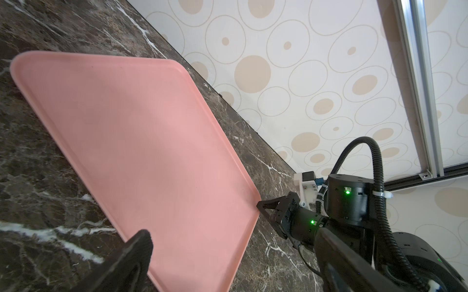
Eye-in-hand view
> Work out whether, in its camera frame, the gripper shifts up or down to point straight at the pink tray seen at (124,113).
up
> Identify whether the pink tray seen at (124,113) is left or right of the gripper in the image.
left
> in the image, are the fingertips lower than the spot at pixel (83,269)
no
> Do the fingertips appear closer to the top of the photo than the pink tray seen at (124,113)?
no
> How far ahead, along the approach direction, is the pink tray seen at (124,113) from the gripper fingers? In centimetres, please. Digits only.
18
